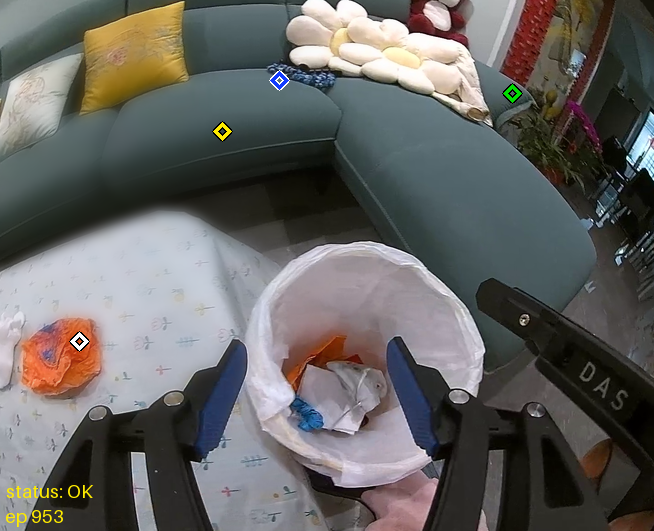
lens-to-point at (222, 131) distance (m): 0.634
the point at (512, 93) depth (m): 0.912
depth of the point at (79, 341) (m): 0.209
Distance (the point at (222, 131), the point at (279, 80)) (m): 0.324
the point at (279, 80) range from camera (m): 0.778
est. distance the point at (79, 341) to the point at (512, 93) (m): 1.608
